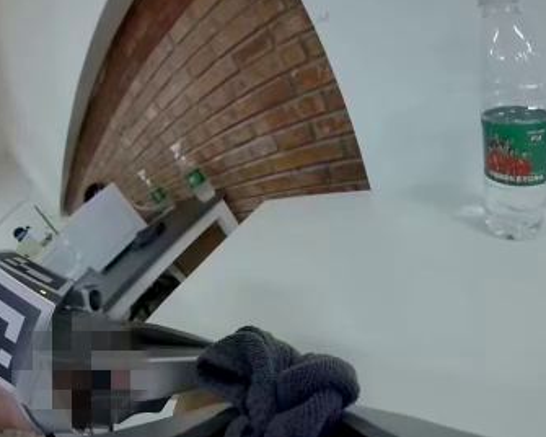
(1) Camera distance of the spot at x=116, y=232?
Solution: roughly 0.900 metres
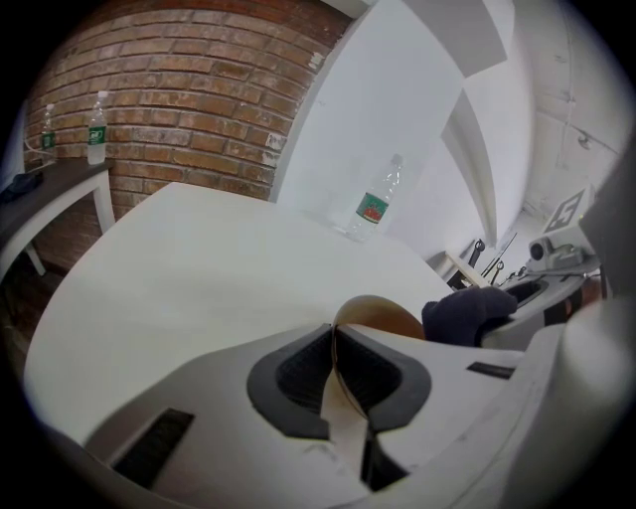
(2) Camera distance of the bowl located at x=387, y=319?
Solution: roughly 0.149 metres
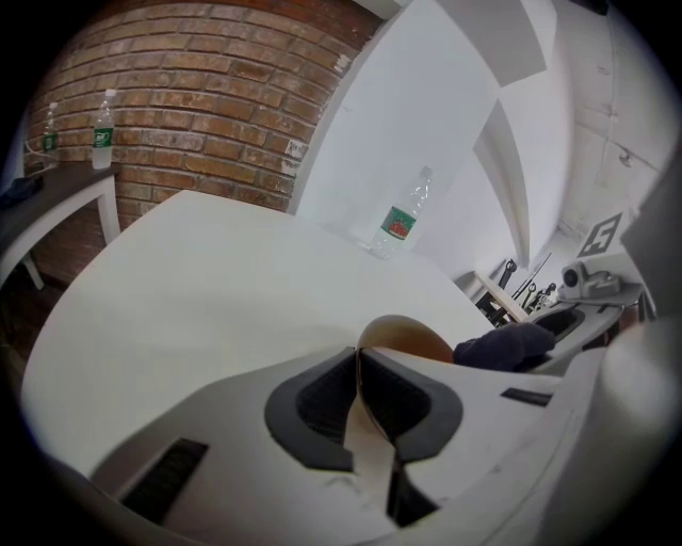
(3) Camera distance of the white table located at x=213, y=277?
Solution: roughly 0.134 metres
